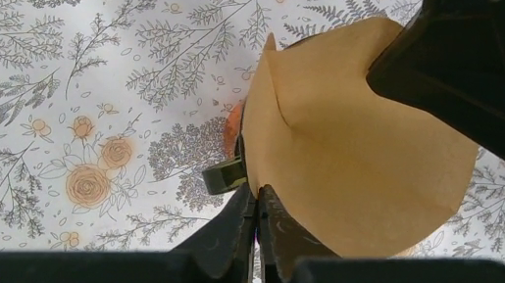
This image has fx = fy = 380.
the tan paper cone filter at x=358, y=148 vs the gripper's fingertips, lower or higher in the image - higher
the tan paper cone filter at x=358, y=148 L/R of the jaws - right
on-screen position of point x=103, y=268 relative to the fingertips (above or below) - below
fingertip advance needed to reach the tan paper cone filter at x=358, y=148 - 3.5 centimeters
